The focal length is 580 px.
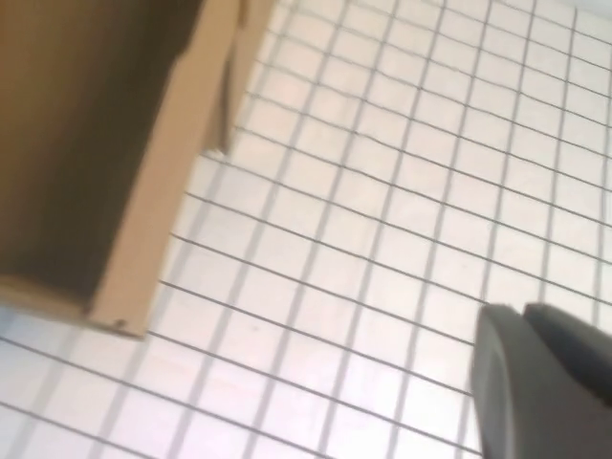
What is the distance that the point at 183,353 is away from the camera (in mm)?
432

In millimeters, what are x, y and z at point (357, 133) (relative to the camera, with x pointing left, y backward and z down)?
(-56, -546, -97)

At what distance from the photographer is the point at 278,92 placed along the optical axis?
0.557 meters

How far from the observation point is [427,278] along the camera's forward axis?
486 millimetres

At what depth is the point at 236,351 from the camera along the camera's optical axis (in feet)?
1.435

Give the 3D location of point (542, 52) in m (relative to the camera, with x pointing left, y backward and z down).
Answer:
(-0.264, -0.631, -0.200)

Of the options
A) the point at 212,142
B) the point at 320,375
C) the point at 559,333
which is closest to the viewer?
the point at 559,333

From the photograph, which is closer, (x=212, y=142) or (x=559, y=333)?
(x=559, y=333)

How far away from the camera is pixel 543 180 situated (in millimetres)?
551

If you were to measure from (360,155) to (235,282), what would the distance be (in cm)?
17.2

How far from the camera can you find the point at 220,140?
1.623ft

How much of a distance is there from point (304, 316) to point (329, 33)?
310 millimetres

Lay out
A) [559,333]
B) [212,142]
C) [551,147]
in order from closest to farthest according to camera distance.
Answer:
[559,333] → [212,142] → [551,147]

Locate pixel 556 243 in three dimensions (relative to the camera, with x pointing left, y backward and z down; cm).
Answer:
(-23.0, -51.9, 0.6)

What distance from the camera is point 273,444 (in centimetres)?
41.1

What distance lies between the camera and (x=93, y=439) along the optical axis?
397 mm

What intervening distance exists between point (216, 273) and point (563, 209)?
0.324 metres

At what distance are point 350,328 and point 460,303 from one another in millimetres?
97

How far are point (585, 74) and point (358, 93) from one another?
25.8 cm

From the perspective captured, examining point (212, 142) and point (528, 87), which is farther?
point (528, 87)

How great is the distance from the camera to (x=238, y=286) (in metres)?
0.461

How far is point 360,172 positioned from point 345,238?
71 millimetres

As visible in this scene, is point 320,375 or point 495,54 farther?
point 495,54
